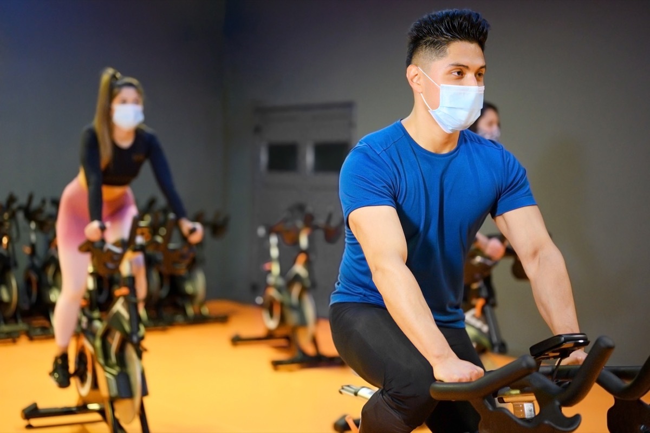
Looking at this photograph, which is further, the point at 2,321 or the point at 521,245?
the point at 2,321

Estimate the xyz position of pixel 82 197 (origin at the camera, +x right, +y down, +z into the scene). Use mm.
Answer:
(-1246, -96, 4086)

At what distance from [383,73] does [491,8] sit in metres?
1.09

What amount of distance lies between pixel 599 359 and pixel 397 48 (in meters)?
5.06

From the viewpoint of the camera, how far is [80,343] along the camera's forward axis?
12.4 feet

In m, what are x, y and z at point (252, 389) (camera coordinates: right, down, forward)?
(-0.42, 1.01, 4.62)

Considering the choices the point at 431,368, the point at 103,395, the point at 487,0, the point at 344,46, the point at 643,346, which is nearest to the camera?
the point at 431,368

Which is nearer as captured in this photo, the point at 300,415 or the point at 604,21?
the point at 300,415

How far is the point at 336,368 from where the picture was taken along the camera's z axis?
5.17 metres

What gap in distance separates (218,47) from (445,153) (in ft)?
19.5

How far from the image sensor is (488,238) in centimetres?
438

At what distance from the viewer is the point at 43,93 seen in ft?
21.5

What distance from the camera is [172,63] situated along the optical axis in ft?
24.7

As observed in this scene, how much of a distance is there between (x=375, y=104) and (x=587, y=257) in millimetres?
2221

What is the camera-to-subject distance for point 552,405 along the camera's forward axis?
1596 millimetres

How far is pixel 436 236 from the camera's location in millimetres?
2260

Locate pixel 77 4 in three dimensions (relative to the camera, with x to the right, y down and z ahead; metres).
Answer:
(-2.10, -1.80, 6.75)

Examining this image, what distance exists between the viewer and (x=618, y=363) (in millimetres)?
4949

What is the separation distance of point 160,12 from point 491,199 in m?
5.75

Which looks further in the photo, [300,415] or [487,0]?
[487,0]

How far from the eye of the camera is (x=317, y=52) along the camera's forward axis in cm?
703

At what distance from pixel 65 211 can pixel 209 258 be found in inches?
157

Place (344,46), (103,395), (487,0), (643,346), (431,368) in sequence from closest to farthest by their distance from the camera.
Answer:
(431,368), (103,395), (643,346), (487,0), (344,46)
